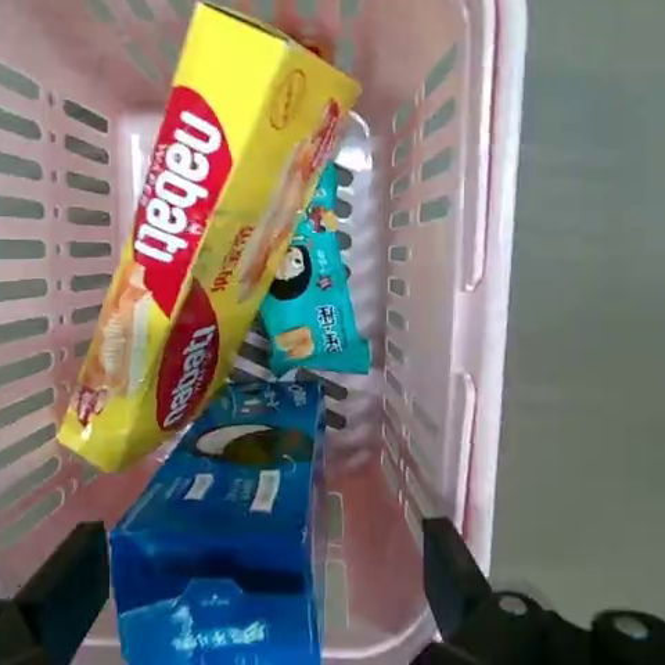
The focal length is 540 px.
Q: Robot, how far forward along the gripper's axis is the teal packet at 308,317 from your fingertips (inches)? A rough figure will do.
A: 5 in
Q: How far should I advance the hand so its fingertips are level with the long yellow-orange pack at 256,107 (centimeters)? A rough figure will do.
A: 4 cm
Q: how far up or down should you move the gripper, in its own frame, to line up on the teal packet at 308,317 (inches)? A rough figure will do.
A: Up: 2 in
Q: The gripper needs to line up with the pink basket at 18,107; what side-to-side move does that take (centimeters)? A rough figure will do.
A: Left: 11 cm
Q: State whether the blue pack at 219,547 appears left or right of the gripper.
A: Left
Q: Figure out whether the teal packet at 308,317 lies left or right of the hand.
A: Right
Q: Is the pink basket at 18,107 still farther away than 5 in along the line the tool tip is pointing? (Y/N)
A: N
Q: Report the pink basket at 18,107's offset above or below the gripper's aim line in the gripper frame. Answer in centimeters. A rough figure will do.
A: Up: 14 cm
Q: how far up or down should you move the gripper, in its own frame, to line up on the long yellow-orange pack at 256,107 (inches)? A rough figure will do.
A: Up: 5 in
